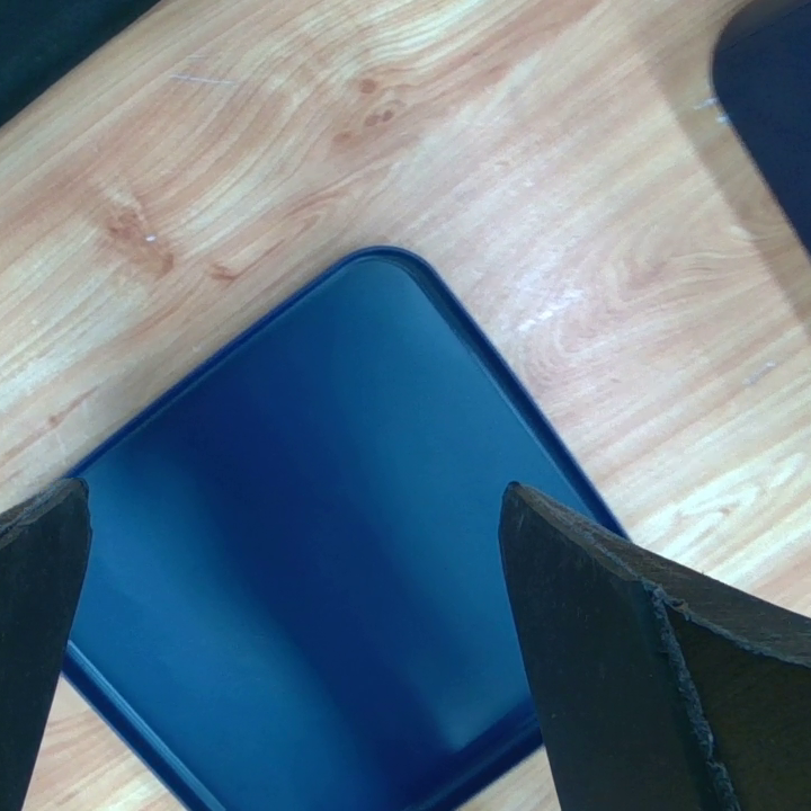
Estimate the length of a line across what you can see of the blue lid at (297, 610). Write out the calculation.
Actual size ≈ 19.1 cm
Endpoints: (127, 740), (545, 422)
Size in the image = √((545 - 127)² + (740 - 422)²) = 525 px
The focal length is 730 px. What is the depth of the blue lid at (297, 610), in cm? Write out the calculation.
Distance = focal length × actual size / size in the image = 730 × 19.1 / 525 = 26.6 cm
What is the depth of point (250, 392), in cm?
25.3
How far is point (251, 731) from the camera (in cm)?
27.4
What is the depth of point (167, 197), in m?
0.24
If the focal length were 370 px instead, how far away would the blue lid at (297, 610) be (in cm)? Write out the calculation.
Distance = focal length × actual size / size in the image = 370 × 19.1 / 525 = 13.5 cm
